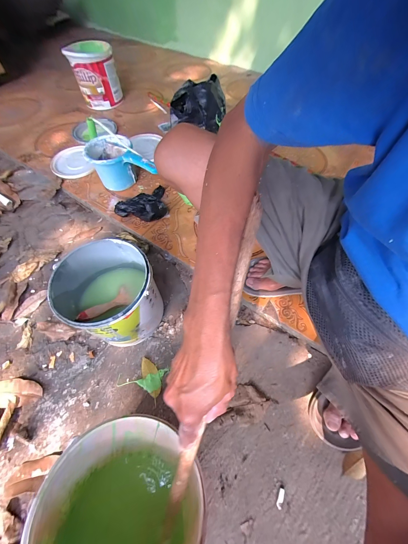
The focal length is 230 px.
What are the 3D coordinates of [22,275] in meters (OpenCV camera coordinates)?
(-0.512, 0.009, 0.647)

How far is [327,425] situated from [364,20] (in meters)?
0.56

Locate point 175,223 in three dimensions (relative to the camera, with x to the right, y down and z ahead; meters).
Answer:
(-0.087, -0.147, 0.696)

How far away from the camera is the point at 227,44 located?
1233 mm

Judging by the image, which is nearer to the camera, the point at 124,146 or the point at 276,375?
the point at 276,375

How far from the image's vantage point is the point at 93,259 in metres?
0.49

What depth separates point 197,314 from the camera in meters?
0.22

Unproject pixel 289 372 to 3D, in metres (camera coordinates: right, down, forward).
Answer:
(0.190, 0.222, 0.507)

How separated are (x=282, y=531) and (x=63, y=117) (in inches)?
60.59

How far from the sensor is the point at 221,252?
0.23 m

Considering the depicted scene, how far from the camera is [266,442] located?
445 mm

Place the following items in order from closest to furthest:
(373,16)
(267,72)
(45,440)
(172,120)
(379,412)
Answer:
(373,16) → (267,72) → (379,412) → (45,440) → (172,120)

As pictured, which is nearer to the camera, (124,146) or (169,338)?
(169,338)

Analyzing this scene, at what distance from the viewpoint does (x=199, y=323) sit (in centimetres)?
22.0

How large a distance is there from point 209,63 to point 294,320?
1577 millimetres

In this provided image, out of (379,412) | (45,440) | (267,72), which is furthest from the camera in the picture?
(45,440)

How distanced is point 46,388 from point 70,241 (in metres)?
0.41

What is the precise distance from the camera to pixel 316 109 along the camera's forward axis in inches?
7.60

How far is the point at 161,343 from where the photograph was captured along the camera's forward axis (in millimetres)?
541

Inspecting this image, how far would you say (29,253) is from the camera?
0.69m

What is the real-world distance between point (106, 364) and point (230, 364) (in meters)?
0.41

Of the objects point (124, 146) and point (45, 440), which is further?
point (124, 146)

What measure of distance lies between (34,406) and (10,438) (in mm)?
62
